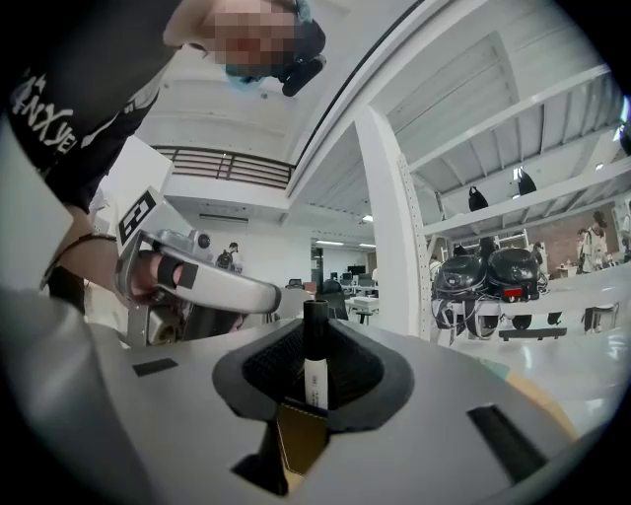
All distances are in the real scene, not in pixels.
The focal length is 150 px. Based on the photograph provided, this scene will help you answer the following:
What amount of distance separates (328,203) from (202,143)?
16.577ft

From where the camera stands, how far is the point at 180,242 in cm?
13.2

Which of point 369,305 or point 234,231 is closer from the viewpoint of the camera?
point 369,305

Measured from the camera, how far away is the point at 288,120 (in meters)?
3.513

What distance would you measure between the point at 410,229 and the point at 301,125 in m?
3.822

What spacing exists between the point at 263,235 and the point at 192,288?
388.2cm

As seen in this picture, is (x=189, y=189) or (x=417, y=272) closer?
(x=417, y=272)

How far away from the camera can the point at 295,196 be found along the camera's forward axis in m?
2.719

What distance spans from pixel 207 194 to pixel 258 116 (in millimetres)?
2876

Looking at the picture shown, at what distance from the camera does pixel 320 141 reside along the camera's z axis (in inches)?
66.80

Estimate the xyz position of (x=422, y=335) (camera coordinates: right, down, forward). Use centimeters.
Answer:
(60.7, 48.9, 68.0)

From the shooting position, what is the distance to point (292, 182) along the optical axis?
2640 mm

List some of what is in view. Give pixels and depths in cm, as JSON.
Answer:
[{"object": "marker", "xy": [315, 354], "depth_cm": 9.6}]

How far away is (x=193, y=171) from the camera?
2.437 metres

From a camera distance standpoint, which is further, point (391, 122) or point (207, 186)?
point (207, 186)

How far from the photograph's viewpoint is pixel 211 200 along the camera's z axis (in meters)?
2.549

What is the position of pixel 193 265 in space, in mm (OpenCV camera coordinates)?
(-100, 13, 102)

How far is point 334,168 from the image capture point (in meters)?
2.057
